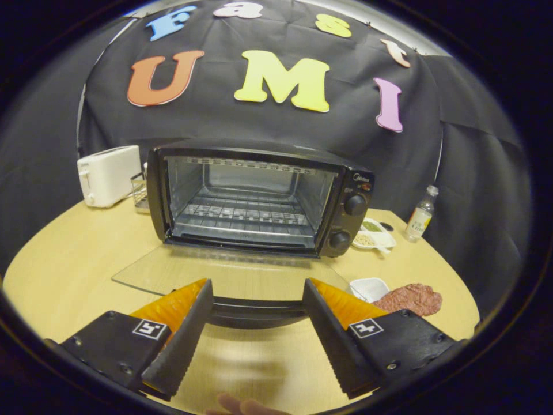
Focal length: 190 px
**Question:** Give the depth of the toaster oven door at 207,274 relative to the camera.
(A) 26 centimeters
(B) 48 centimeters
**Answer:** A

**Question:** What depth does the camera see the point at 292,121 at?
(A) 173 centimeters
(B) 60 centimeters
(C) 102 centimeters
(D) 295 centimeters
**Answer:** B

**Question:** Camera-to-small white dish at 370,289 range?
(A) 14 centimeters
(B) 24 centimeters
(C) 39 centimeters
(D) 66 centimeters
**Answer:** B

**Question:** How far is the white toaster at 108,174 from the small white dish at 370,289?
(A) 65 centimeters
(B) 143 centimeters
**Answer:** A

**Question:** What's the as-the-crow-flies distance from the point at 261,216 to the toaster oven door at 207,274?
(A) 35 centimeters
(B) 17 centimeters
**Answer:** B

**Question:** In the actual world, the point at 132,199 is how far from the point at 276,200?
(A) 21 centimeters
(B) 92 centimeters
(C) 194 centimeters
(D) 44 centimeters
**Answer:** D

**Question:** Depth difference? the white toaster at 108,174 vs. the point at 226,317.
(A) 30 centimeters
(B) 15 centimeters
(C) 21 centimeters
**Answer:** C

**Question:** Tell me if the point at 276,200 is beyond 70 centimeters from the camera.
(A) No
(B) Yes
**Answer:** A

